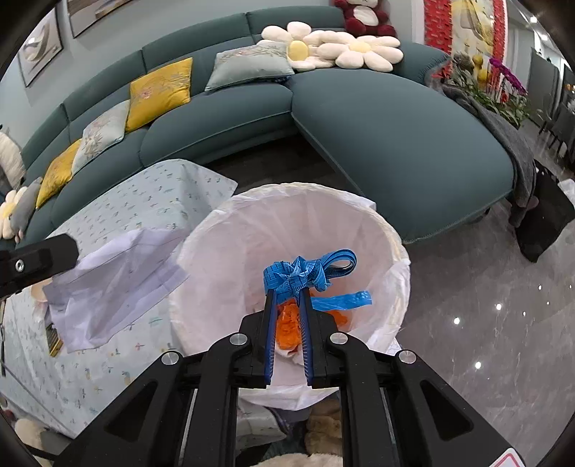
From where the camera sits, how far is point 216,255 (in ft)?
0.92

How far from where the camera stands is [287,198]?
0.29m

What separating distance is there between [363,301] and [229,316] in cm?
24.3

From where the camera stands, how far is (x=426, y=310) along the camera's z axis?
59.1 cm

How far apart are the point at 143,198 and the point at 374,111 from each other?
631 mm

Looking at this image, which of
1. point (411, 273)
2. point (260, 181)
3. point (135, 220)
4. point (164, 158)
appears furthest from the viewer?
point (260, 181)

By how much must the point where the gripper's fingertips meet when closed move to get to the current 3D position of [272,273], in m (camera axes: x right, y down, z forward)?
(-0.011, -0.018, 0.001)

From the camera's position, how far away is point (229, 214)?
10.84 inches

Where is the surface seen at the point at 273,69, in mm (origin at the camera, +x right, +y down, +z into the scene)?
(-72, -791, 796)

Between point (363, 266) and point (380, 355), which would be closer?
point (380, 355)

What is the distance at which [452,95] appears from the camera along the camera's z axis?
1.888ft

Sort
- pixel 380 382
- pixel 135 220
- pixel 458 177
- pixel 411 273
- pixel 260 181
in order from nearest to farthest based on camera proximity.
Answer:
pixel 380 382 → pixel 135 220 → pixel 458 177 → pixel 411 273 → pixel 260 181

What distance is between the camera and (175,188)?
0.37 m

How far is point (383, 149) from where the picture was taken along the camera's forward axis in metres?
0.44

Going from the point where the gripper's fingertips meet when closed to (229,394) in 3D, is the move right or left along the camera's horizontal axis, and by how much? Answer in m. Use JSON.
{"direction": "left", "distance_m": 0.019}

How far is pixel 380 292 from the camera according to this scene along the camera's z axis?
0.704 feet

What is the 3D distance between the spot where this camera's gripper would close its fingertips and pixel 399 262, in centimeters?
12.8

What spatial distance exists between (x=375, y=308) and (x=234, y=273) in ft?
0.68

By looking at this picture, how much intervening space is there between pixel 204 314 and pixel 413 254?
2.343ft

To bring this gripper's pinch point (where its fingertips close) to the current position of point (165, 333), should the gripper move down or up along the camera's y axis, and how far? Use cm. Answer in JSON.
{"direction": "down", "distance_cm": 6.8}

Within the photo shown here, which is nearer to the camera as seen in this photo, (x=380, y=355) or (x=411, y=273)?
(x=380, y=355)

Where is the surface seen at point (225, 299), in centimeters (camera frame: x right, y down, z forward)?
(-9.4, 8.6, 31.6)

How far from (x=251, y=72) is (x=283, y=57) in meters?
0.20

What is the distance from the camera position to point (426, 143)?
431 millimetres

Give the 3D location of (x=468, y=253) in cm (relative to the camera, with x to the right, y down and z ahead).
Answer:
(70.9, 4.6, 66.9)

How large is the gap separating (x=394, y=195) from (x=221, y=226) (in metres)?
0.34
